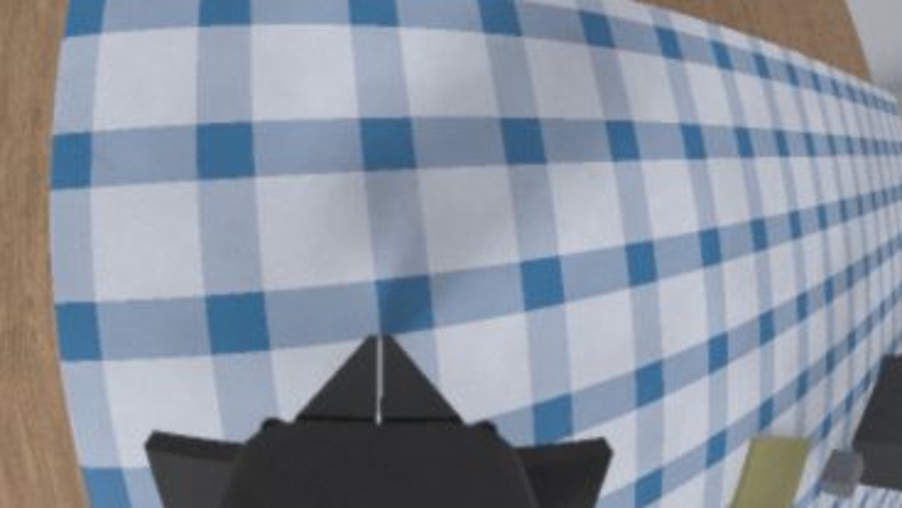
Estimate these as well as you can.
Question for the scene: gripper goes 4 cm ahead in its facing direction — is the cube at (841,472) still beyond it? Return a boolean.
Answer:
false
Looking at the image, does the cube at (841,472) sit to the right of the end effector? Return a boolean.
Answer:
true
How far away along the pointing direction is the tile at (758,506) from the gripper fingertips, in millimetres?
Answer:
Approx. 16 mm.
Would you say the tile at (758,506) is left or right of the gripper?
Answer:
Pretty sure it's right.
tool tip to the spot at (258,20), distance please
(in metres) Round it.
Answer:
About 0.11 m.
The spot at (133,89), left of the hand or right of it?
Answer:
Left, no doubt.
